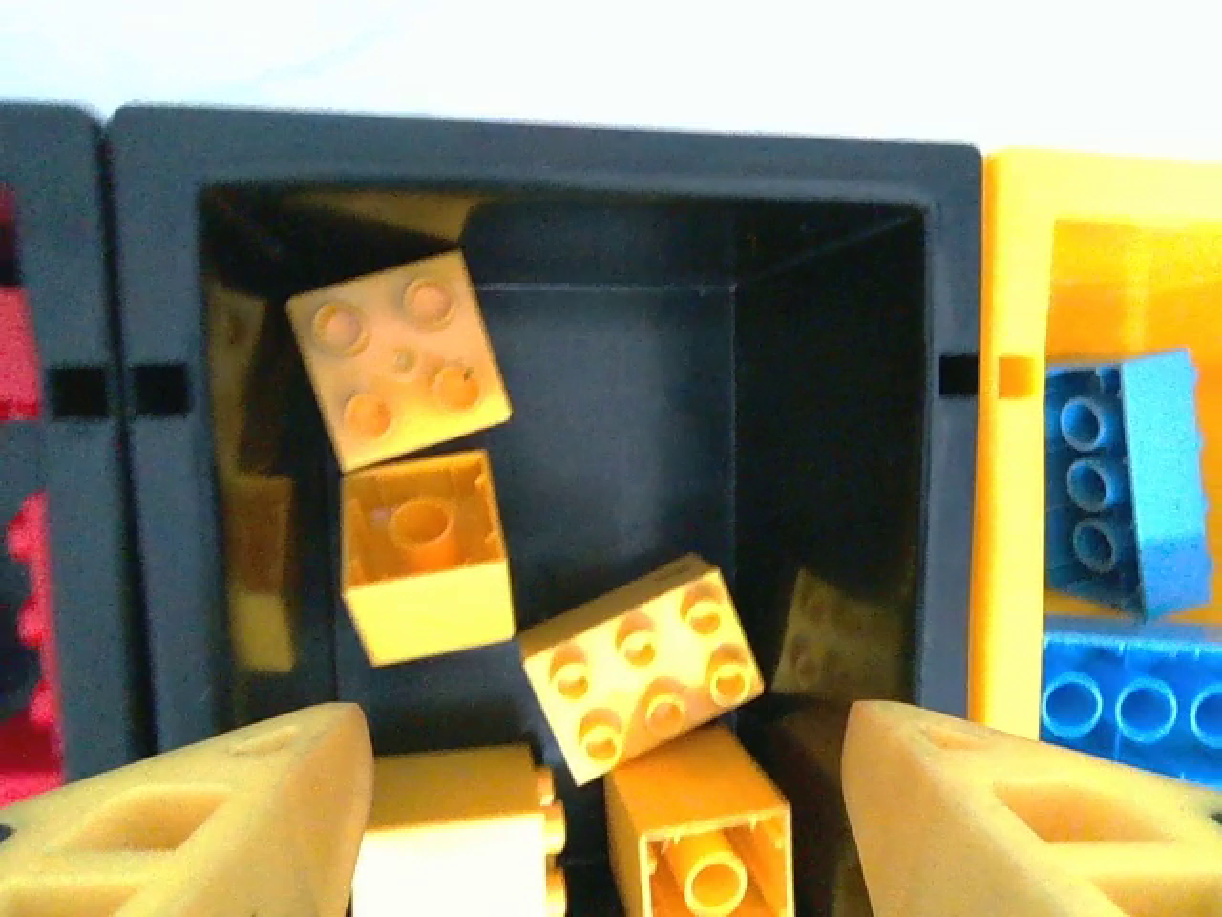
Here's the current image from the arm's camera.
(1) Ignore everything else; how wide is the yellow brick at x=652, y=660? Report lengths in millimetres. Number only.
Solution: 47
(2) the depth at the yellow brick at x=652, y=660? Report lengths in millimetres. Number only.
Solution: 165
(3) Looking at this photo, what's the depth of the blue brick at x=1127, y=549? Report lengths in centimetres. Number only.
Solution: 18.3
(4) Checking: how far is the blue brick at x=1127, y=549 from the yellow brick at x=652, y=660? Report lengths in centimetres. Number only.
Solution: 12.2
